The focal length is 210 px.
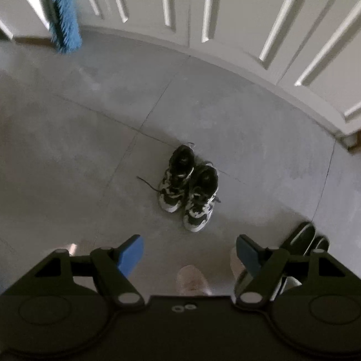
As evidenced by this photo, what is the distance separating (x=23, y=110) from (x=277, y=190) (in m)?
1.239

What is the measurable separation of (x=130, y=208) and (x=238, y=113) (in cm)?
54.6

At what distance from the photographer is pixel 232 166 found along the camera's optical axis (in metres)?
0.735

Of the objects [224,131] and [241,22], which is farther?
[224,131]

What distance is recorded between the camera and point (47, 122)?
769 mm

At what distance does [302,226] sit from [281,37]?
0.682 meters

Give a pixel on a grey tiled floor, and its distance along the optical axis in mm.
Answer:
[83, 139], 754 mm

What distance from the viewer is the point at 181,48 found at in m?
0.779

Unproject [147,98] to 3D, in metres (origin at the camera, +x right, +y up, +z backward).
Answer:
(-0.135, 0.327, -0.777)

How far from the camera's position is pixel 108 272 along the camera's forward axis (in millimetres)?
73

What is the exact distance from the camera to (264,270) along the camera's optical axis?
0.073m

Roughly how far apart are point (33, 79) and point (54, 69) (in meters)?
0.150

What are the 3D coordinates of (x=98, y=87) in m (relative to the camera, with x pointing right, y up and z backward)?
(-0.362, 0.407, -0.790)

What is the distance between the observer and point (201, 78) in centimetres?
78.8

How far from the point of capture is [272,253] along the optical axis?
8.9cm

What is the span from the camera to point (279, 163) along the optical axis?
73.4 centimetres

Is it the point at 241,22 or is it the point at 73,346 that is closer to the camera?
the point at 73,346

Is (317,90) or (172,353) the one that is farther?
(317,90)
